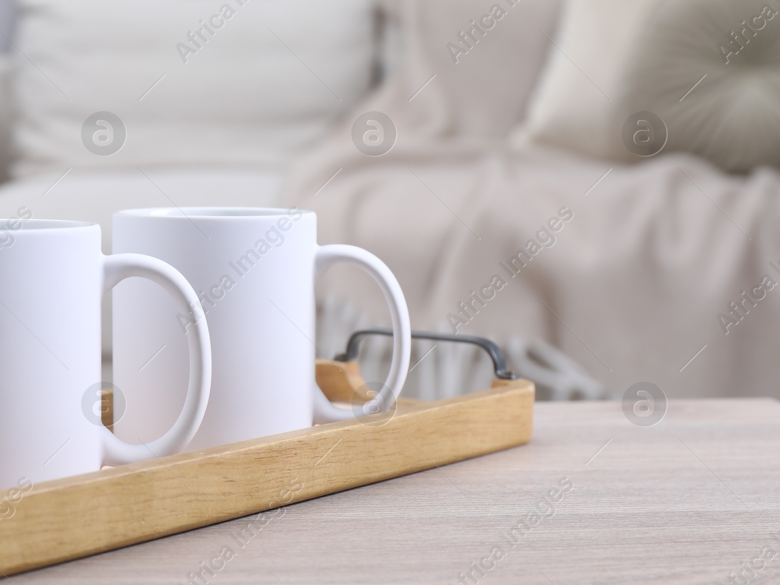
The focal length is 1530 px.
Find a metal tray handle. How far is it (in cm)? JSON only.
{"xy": [435, 336], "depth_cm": 67.7}
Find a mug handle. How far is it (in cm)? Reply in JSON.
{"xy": [194, 349], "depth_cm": 54.1}
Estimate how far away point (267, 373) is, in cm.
58.1
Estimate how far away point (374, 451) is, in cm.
59.1
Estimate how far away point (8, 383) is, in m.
0.517
